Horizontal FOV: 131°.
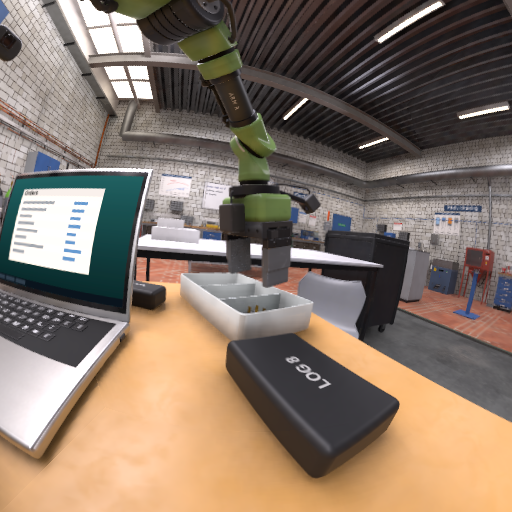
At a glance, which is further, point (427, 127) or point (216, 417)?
point (427, 127)

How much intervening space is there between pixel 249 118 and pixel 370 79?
5719mm

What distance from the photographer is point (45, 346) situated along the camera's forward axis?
0.15 metres

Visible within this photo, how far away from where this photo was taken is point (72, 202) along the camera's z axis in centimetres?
26.1

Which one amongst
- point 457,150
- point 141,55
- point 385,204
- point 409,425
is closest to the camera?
point 409,425

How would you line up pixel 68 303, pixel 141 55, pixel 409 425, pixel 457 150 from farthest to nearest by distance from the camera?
1. pixel 457 150
2. pixel 141 55
3. pixel 68 303
4. pixel 409 425

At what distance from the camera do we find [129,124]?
5.45 m

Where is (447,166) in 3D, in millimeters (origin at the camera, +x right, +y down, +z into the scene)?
(6252, -2922, 4990)

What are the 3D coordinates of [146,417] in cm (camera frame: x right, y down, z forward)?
(-8.8, 13.0, 13.2)

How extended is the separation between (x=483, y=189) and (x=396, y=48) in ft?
15.17

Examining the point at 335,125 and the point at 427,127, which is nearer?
the point at 427,127

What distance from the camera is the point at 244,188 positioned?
26.6 centimetres

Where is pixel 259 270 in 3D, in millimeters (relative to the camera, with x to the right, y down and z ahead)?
(86, 355, 5462)

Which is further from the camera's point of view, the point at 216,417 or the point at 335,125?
the point at 335,125

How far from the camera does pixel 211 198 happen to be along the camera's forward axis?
7.06 m

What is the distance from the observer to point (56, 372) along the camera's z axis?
0.12 m

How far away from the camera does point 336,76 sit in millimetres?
3851

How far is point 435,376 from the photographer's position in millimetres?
1183

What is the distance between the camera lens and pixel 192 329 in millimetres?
314

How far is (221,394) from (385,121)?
7.53m

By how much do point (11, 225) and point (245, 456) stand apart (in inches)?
19.31

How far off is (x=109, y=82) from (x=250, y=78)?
447.5cm

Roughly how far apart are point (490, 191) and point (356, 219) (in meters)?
5.85
